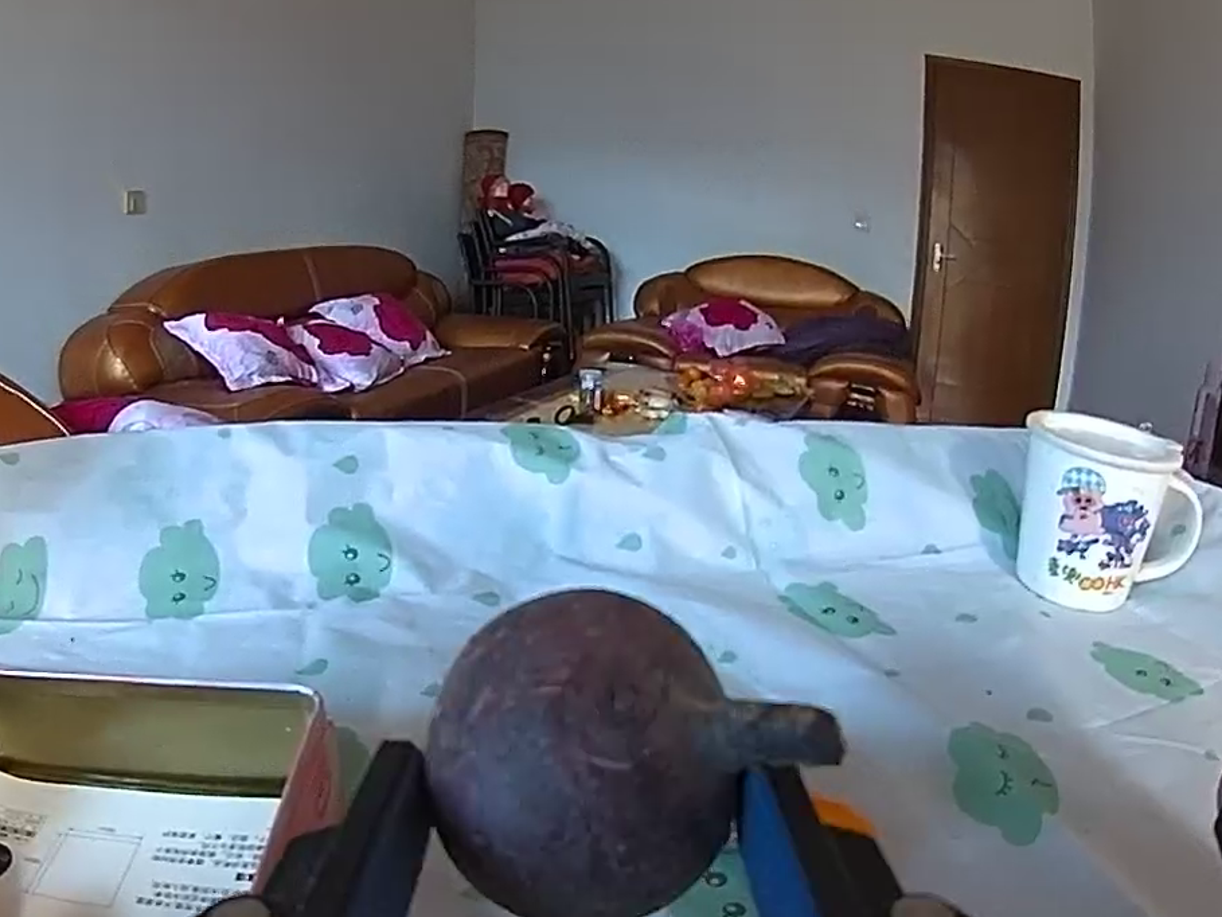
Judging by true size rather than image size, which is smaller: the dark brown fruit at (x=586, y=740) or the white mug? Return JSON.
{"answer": "dark brown fruit"}

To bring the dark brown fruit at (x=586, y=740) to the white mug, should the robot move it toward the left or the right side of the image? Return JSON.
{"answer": "right"}

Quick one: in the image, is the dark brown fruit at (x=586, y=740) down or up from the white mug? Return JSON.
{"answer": "down"}

